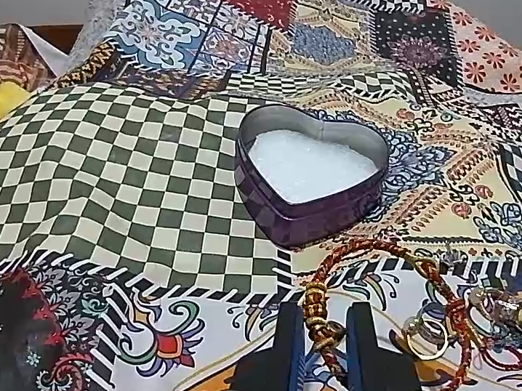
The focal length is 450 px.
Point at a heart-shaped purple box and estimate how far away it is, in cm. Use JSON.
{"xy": [288, 223], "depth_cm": 24.8}
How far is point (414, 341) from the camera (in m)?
0.186
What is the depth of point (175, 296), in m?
0.210
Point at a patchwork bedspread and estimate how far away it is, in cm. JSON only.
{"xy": [86, 272], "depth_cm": 19.4}
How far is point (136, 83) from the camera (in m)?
0.361
